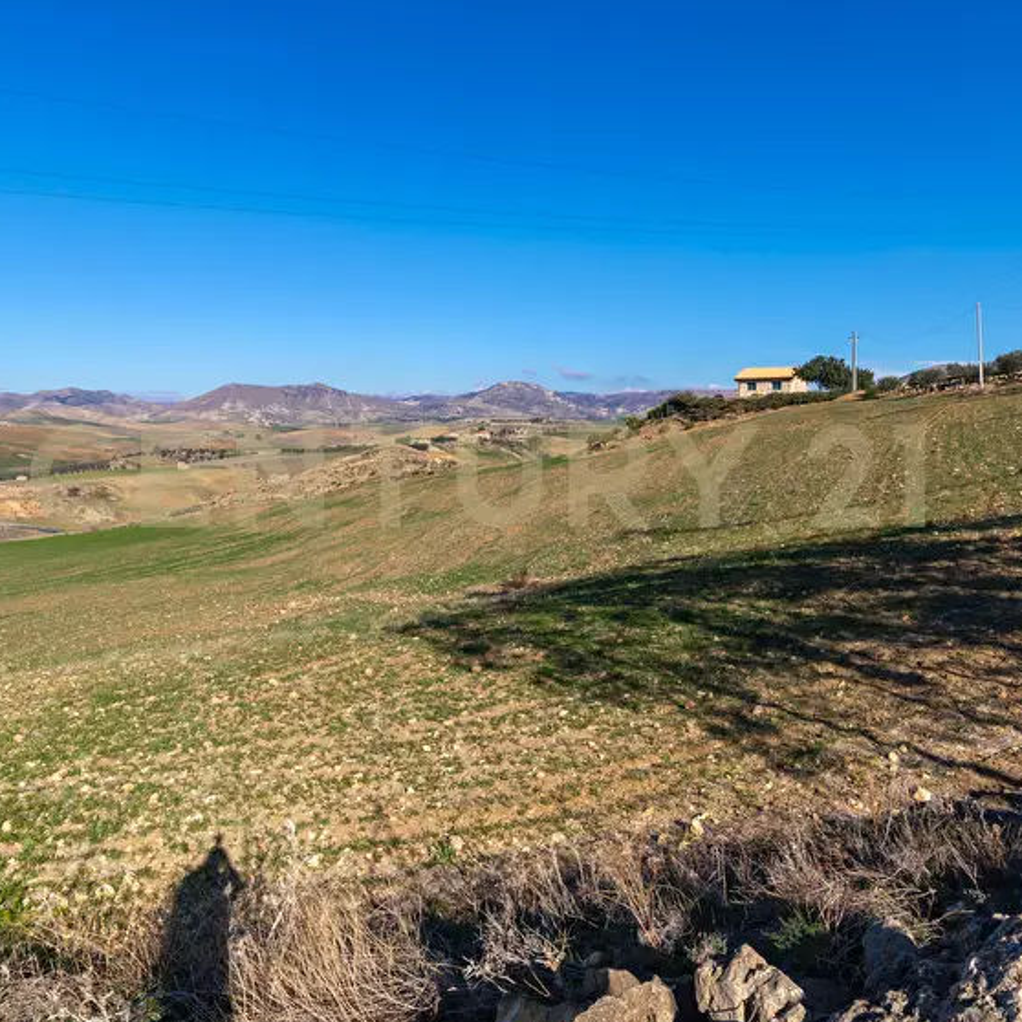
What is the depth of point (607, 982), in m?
4.400
